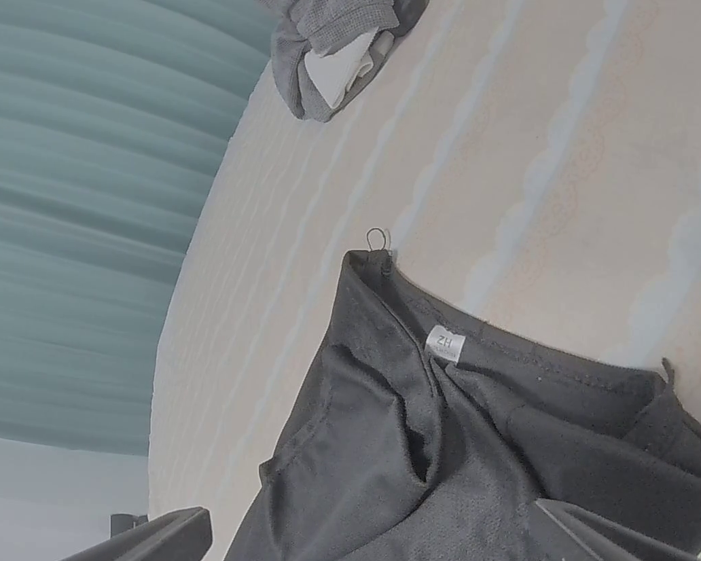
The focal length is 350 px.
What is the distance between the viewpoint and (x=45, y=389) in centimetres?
165.4

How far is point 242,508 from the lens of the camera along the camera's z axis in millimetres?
311

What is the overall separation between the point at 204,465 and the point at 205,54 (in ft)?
4.91

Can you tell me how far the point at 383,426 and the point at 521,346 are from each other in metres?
0.08

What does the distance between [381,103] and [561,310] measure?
0.25m

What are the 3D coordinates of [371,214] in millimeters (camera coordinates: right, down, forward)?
(15, -49, 263)

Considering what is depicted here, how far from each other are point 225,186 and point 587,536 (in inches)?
40.24

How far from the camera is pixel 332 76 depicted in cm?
34.2

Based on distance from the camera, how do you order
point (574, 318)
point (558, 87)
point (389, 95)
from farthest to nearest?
point (389, 95) → point (558, 87) → point (574, 318)

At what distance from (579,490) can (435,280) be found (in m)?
0.12

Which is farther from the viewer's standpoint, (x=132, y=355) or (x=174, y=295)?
(x=132, y=355)

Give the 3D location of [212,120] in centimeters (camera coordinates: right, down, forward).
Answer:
(-58.2, -69.3, 141.6)

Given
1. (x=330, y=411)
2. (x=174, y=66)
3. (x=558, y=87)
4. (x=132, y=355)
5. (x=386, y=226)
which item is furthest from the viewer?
(x=132, y=355)

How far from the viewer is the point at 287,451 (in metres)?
0.23

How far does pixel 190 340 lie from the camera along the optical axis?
754 mm

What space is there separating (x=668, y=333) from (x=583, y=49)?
0.486 feet

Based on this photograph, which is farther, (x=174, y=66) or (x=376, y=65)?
(x=174, y=66)

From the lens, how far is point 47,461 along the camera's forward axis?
5.668 ft

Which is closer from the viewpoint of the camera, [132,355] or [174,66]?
[174,66]

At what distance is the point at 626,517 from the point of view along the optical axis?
0.07 m

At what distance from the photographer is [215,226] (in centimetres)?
87.1

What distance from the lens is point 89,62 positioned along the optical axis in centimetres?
110.2

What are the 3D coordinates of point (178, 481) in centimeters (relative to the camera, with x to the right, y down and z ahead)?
(-34.6, 38.3, 58.1)
